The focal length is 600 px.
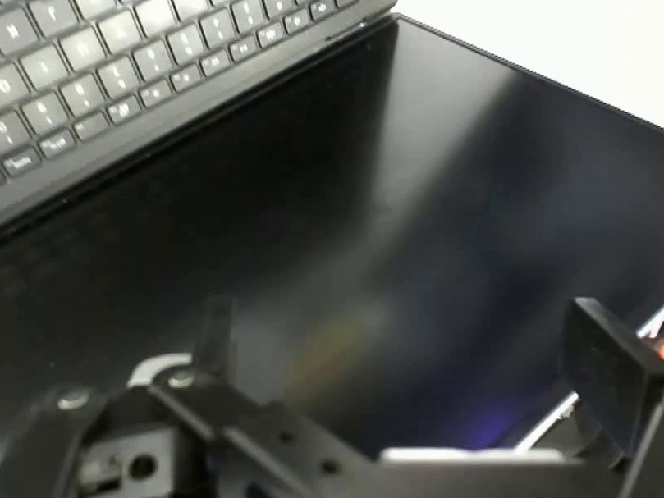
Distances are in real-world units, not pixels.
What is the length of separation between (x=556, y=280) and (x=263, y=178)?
135 millimetres

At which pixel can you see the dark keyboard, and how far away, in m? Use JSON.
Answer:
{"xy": [58, 62], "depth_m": 0.259}

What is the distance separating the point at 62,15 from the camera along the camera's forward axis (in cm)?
25.3

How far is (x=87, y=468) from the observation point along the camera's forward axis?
9.7 centimetres

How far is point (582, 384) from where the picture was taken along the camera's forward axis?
0.507 feet

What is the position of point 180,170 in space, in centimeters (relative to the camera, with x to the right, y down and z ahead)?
(-7.6, -3.9, 29.5)

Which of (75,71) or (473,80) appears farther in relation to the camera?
(473,80)

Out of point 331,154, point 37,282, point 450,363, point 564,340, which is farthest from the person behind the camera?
point 331,154

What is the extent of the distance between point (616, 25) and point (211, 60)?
1.311ft

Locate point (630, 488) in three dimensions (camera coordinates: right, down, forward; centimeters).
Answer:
(3.9, 3.1, 8.1)

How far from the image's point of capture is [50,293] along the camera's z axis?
0.246m

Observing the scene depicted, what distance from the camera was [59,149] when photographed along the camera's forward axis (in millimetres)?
274

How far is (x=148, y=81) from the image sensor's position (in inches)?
11.32

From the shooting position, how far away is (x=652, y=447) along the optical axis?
0.305 feet

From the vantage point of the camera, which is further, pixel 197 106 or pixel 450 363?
pixel 197 106

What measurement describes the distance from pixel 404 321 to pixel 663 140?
0.484 feet

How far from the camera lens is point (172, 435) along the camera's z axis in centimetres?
10.9

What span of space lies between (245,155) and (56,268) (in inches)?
4.10
